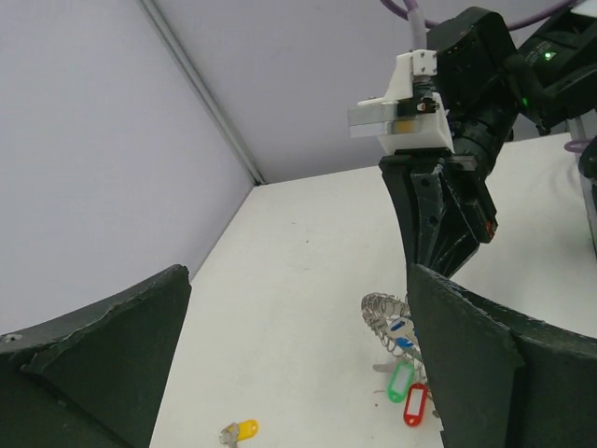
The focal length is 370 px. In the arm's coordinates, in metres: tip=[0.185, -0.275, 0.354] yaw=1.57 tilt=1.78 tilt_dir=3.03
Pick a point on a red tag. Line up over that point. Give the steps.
Red tag: at (417, 392)
Where the gripper would land: below the picture
Error right in the picture ≈ -0.011 m
Error up in the picture ≈ 0.114 m
Picture right, in the arm's axes = (cos(yaw), sin(yaw)) = (cos(1.57), sin(1.57)) = (0.001, 1.000)
Picture up, in the arm's axes = (-sin(yaw), cos(yaw)) = (-1.000, 0.001)
Move = error right · picture right + error up · picture up = -0.011 · (0.001, 1.000) + 0.114 · (-1.000, 0.001) = (-0.114, -0.011) m
Target = tip + move = (0.185, -0.275) + (-0.114, -0.011) = (0.071, -0.286) m
Distance to move = √((-0.114)² + (-0.011)²) = 0.115 m
Lined up already (within 0.02 m)? 0.115 ≥ 0.02, so no
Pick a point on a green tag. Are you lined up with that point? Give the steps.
Green tag: at (403, 375)
Where the gripper would land: below the picture
Error right in the picture ≈ -0.022 m
Error up in the picture ≈ 0.138 m
Picture right, in the arm's axes = (cos(yaw), sin(yaw)) = (cos(1.57), sin(1.57)) = (0.001, 1.000)
Picture up, in the arm's axes = (-sin(yaw), cos(yaw)) = (-1.000, 0.001)
Move = error right · picture right + error up · picture up = -0.022 · (0.001, 1.000) + 0.138 · (-1.000, 0.001) = (-0.138, -0.022) m
Target = tip + move = (0.185, -0.275) + (-0.138, -0.022) = (0.047, -0.297) m
Distance to move = √((-0.138)² + (-0.022)²) = 0.140 m
Lined up (within 0.02 m)? 0.140 ≥ 0.02, so no
